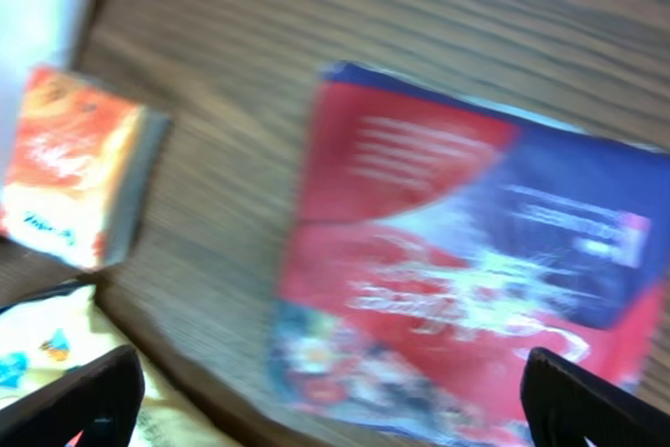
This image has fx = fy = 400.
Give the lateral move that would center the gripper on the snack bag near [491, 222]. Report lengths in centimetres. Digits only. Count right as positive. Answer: +5.2
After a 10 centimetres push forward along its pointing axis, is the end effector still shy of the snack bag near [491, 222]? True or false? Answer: False
